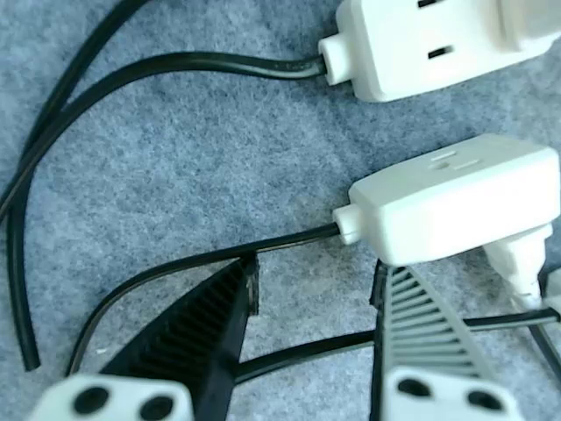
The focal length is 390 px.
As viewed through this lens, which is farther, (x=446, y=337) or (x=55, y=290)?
(x=55, y=290)

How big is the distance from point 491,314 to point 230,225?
98 mm

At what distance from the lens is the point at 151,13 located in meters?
0.107

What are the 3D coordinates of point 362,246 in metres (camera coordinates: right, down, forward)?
(0.027, 0.011, 0.130)

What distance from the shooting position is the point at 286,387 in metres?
0.142

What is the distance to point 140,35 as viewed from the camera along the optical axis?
108mm

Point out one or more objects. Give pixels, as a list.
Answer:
- straddled cord (298, 350)

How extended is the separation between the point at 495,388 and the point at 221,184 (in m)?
0.085

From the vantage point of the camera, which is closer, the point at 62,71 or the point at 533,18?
the point at 533,18

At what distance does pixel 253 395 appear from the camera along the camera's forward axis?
14.2 cm

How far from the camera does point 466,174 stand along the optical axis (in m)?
0.100

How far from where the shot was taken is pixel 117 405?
70 mm

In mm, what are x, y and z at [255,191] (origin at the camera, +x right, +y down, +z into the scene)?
(-8, -6, 122)

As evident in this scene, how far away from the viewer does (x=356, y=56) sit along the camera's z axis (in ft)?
0.327

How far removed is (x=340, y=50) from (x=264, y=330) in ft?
0.298

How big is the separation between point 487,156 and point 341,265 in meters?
0.054

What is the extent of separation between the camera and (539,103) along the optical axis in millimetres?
123
